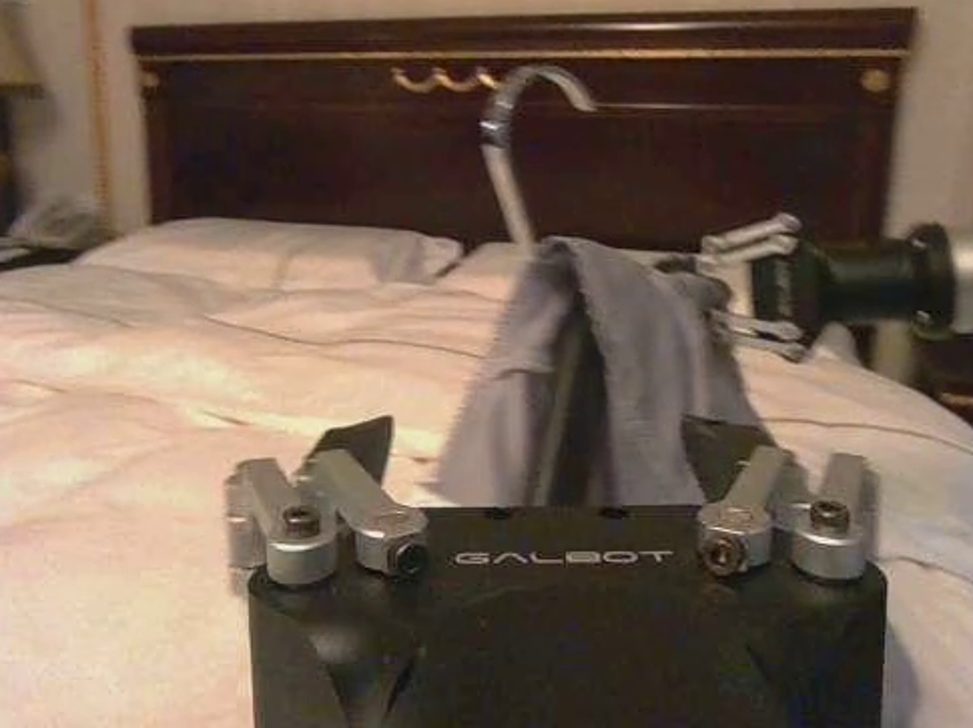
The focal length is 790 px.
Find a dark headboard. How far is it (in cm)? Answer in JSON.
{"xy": [737, 117], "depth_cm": 172.0}
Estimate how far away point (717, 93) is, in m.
1.723
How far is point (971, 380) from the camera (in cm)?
123.2
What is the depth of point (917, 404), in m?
0.933
